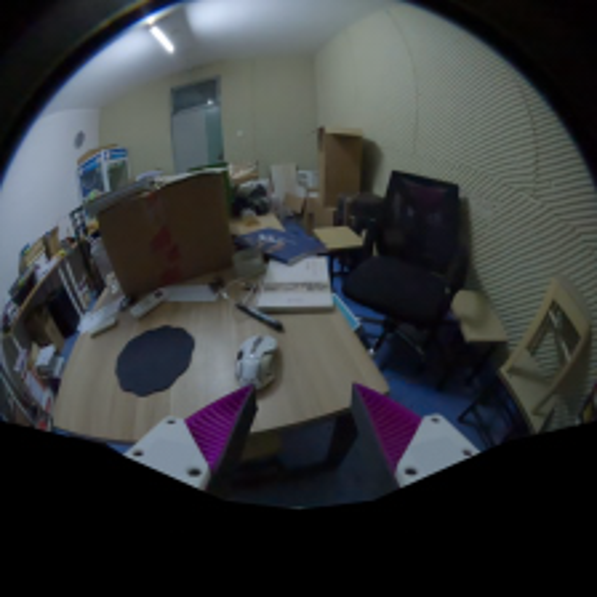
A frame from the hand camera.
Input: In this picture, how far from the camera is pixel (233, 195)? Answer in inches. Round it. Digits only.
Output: 48
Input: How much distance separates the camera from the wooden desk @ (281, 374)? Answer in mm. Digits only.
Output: 398
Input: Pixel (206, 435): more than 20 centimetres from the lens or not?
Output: nope
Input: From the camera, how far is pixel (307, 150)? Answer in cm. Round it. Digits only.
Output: 336
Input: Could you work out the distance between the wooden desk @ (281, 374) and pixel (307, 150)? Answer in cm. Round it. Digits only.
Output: 395
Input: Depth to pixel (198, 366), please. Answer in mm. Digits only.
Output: 415
